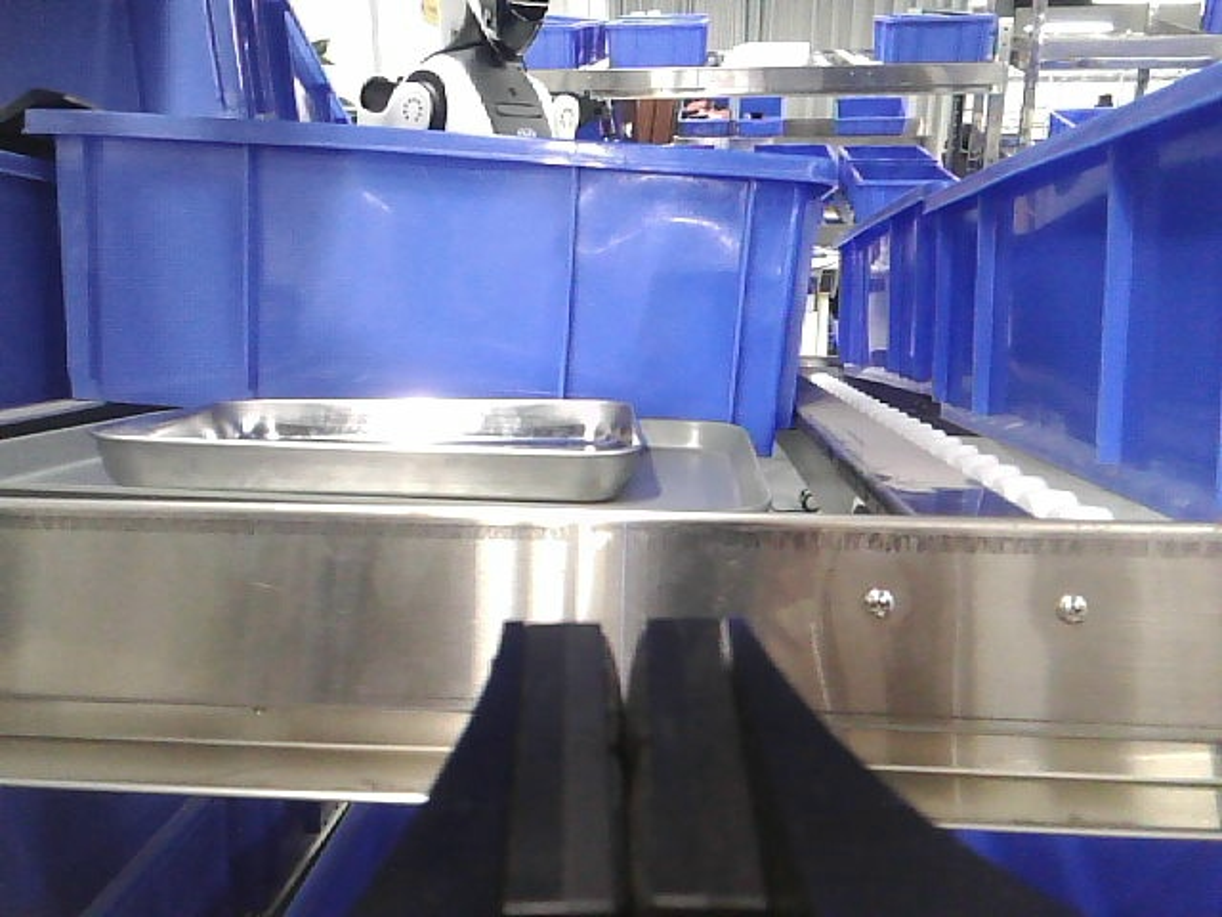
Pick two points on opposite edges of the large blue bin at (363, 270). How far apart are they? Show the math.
Real size ~ 44.0 cm
Edge pixels: (61, 248), (800, 304)
Size in pixels = sqrt((800 - 61)**2 + (304 - 248)**2) = 741 px
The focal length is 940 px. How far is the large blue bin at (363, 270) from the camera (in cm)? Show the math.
Distance = focal length * real size / size in pixels = 940 * 44.0 / 741 = 55.8 cm
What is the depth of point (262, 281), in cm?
56.0
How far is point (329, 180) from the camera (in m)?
0.546
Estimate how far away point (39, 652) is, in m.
0.280
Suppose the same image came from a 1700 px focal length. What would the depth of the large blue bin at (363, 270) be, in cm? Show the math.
Distance = focal length * real size / size in pixels = 1700 * 44.0 / 741 = 100.9 cm
